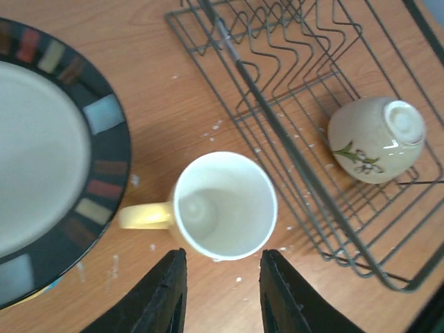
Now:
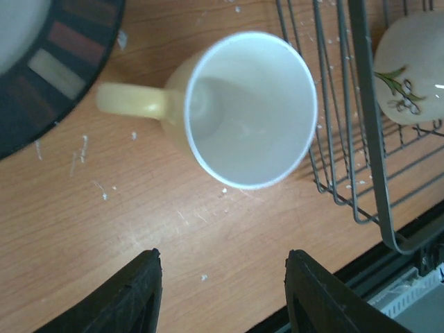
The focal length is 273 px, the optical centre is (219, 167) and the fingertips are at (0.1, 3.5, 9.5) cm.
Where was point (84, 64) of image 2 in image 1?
[110, 201]
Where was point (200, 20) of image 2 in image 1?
[186, 153]
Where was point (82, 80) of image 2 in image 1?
[110, 210]
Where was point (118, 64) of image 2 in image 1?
[135, 196]
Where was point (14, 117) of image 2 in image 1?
[66, 247]
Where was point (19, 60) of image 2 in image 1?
[70, 209]
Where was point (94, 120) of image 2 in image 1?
[121, 241]
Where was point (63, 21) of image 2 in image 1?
[96, 179]
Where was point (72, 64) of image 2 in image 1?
[102, 202]
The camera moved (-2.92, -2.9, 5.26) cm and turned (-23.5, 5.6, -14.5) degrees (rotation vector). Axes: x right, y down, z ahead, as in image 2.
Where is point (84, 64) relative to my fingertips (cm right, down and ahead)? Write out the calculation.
Same point in image 1: (110, 201)
Lens distortion: small
Corrected for the turn = (110, 201) rotated by (23.5, -5.6, 14.5) degrees = (80, 51)
Parallax in y = 51 - 64 = -13 px
Pixels from centre = 51 - 167 = -116 px
Depth = (focal length * move down - pixels from centre * move ahead) / parallax = (273 * (-2.9) - (-116) * 5.26) / (-13) = (-791.7 - (-610.16)) / (-13) = -181.54 / (-13) = 14.0 cm
Right of the camera = (x - centre x) * depth / focal length = (84 - 219) * 14.0 / 273 = -6.9 cm
Down from the camera = (y - centre y) * depth / focal length = (64 - 167) * 14.0 / 273 = -5.3 cm
From the fingertips = (right, down, depth) - fingertips = (-6.9, -5.3, 14.0) - (0.1, 3.5, 9.5) = (-7.0, -8.8, 4.5) cm
Between the fingers? no
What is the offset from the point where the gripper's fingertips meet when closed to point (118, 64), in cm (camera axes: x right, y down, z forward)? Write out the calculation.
Same point in image 1: (135, 196)
Lens distortion: small, but the point shifts too little to triangulate reliably
Estimated depth ~ 20.2 cm
Right of the camera = (x - centre x) * depth / focal length = (118 - 219) * 20.2 / 273 = -7.5 cm
Down from the camera = (y - centre y) * depth / focal length = (64 - 167) * 20.2 / 273 = -7.6 cm
From the fingertips = (right, down, depth) - fingertips = (-7.5, -7.6, 20.2) - (0.1, 3.5, 9.5) = (-7.6, -11.1, 10.7) cm
Between the fingers? no
